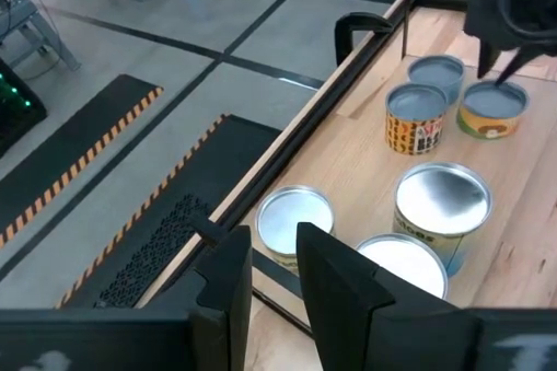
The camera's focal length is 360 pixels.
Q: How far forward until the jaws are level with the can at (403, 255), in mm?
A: 131
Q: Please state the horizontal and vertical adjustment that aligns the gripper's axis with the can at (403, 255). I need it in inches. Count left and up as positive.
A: [-4.4, -3.5]
